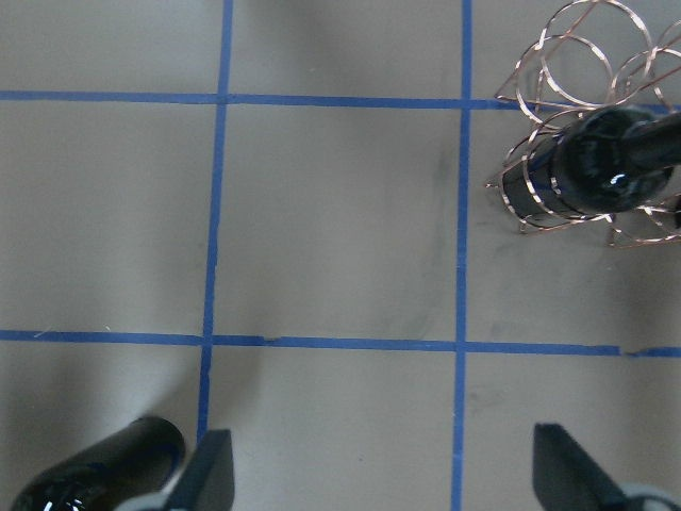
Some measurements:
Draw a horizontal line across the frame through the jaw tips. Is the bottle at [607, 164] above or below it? The bottle at [607, 164] appears above the jaw tips in the frame.
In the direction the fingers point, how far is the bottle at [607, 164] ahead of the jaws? 151 mm forward.
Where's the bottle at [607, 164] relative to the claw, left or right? Should be right.
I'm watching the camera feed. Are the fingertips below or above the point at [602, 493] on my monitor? In the shot, the fingertips are above the point at [602, 493].
